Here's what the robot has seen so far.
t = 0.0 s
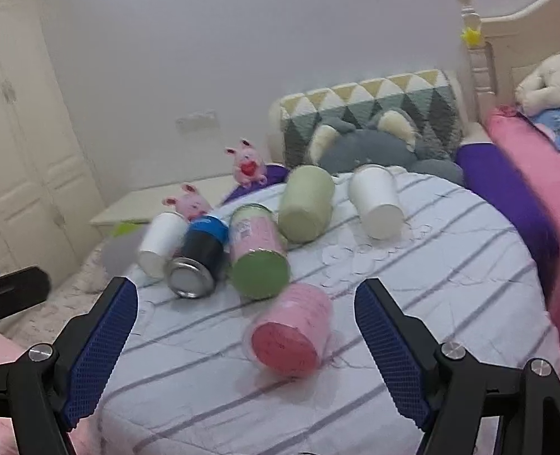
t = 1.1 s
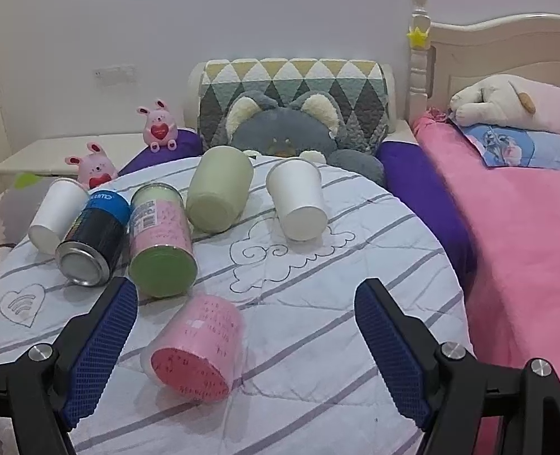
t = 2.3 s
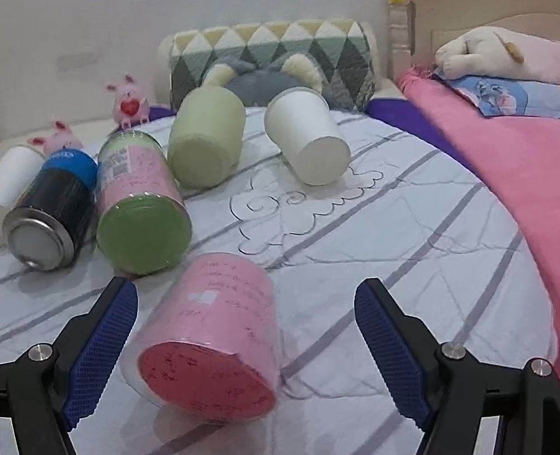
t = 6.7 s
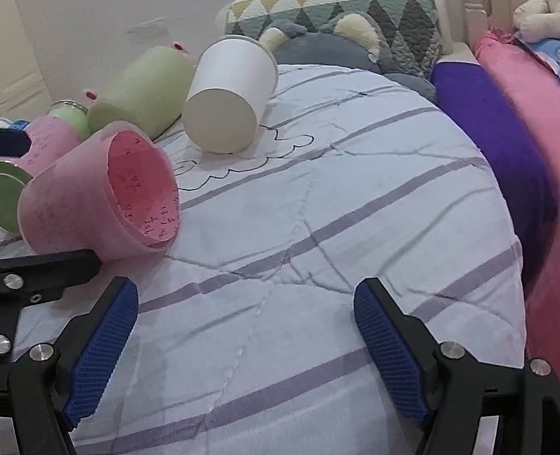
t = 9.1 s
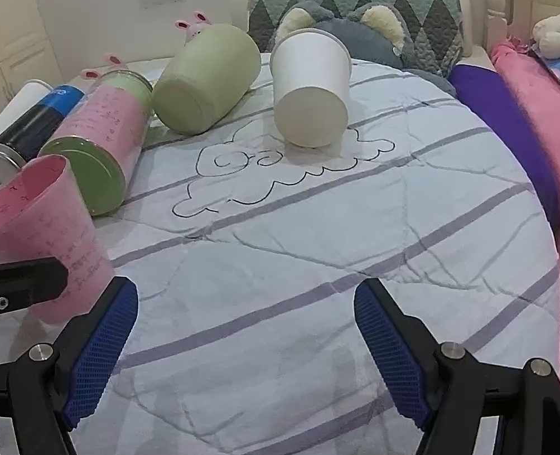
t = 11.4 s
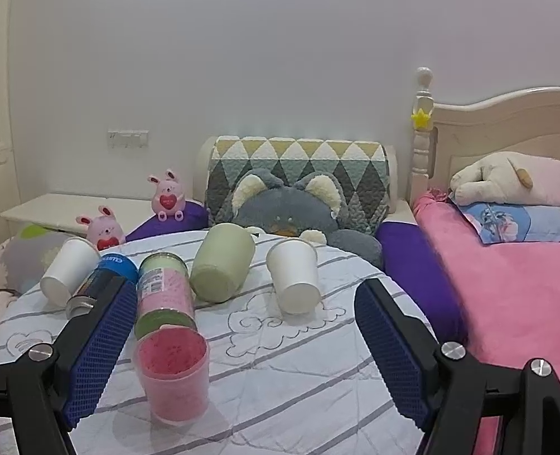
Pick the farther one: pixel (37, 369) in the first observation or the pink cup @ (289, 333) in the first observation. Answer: The farther one is the pink cup @ (289, 333) in the first observation.
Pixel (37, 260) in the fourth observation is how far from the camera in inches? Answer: Somewhere near 4.2 inches.
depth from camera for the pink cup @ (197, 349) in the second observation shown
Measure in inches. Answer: Roughly 8.1 inches.
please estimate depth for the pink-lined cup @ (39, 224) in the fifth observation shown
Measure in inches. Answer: The camera is 4.5 inches from the pink-lined cup @ (39, 224) in the fifth observation shown.
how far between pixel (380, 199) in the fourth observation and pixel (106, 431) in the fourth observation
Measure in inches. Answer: It comes to 5.9 inches.
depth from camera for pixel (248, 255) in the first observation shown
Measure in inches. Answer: Its depth is about 14.1 inches.
